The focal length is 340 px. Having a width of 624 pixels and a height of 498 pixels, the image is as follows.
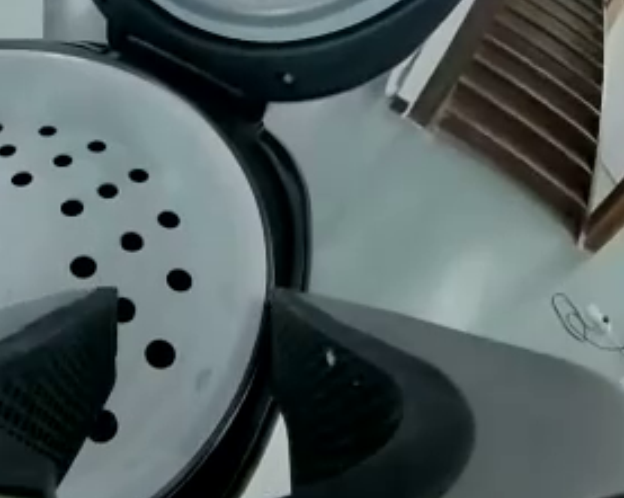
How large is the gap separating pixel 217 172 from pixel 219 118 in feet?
0.145

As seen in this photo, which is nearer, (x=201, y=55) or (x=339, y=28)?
(x=339, y=28)

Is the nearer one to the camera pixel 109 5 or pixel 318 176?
pixel 109 5

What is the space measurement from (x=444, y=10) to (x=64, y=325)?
0.570 feet

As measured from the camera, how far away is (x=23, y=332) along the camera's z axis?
0.222ft

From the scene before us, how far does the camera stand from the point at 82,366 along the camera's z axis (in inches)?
3.51

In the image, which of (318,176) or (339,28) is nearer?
(339,28)

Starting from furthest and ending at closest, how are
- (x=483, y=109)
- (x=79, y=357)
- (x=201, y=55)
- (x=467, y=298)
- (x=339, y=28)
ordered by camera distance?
(x=483, y=109) > (x=467, y=298) > (x=201, y=55) > (x=339, y=28) > (x=79, y=357)

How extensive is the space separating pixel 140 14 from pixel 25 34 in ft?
2.337

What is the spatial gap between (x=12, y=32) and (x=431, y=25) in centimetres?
85.6

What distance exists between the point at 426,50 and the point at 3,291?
2.206 metres

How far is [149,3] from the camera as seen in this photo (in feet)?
0.486

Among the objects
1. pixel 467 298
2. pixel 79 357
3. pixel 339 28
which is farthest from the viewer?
pixel 467 298

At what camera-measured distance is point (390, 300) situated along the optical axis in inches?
51.20

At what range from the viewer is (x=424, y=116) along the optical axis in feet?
6.578

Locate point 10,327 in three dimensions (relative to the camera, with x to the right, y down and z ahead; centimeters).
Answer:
(-7.1, 2.6, 6.7)

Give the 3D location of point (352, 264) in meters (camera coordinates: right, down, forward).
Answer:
(0.144, 0.057, 1.311)

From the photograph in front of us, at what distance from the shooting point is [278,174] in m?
0.183

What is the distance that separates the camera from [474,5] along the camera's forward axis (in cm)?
151.5

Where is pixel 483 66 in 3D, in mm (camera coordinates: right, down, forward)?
(1269, -1135, 2182)

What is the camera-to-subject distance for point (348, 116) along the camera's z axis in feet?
5.977

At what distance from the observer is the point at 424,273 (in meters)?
1.434

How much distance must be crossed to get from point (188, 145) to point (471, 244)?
5.569ft
